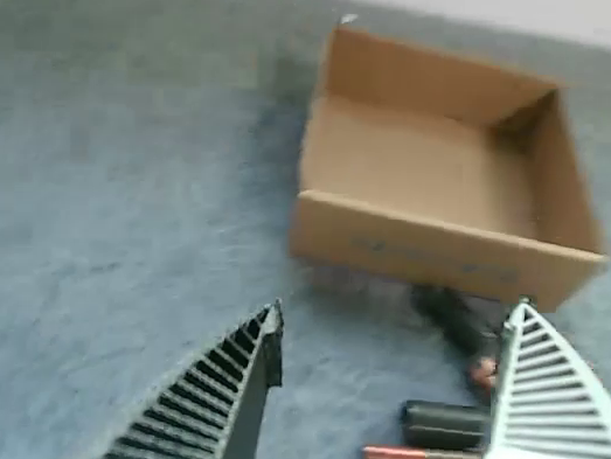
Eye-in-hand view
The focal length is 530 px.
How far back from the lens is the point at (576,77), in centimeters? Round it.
45cm.

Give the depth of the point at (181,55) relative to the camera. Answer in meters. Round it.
0.38m.

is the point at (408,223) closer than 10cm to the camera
No.

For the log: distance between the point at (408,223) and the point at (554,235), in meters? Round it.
0.12m.

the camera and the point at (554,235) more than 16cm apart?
Yes.

